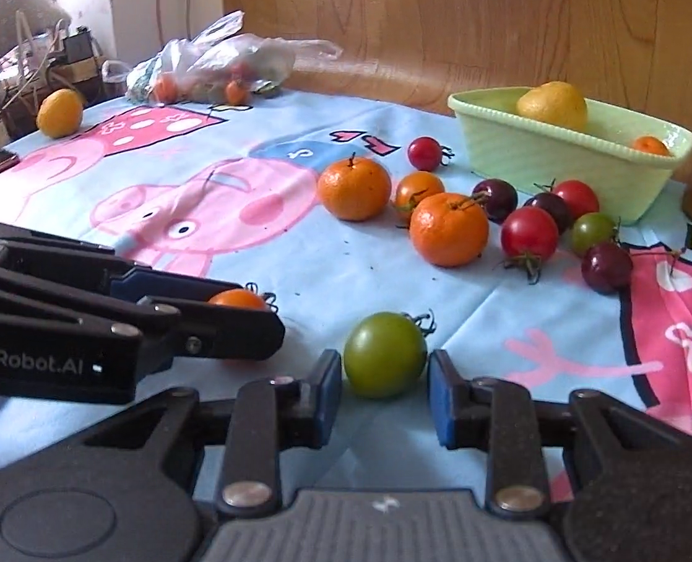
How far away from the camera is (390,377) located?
0.143m

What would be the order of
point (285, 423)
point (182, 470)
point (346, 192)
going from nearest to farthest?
point (182, 470)
point (285, 423)
point (346, 192)

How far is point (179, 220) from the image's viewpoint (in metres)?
0.283

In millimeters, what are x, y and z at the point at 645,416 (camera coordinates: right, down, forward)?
(58, 28, 74)

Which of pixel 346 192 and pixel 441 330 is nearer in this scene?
pixel 441 330

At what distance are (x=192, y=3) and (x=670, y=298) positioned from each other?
0.891 metres

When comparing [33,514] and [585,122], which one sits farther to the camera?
[585,122]

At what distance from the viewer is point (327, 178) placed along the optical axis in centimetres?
26.3

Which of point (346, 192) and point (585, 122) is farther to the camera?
point (585, 122)

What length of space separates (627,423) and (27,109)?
0.916 meters

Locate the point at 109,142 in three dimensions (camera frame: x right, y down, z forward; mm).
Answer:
(-262, -147, 444)

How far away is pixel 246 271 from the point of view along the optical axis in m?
0.233

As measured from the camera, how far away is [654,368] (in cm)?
15.4

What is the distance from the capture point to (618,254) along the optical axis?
19.3cm

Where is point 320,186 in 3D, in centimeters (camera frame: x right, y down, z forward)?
(-1.5, -5.5, 26.8)

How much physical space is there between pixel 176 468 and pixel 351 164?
0.704ft

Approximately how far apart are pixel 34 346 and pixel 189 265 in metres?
0.152

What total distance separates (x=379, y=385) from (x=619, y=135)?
0.348m

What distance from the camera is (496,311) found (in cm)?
19.5

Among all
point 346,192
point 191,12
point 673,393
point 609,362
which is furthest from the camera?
point 191,12

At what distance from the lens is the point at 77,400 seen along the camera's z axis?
0.322ft

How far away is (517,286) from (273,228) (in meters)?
0.142

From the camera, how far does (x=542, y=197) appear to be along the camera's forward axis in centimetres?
23.5
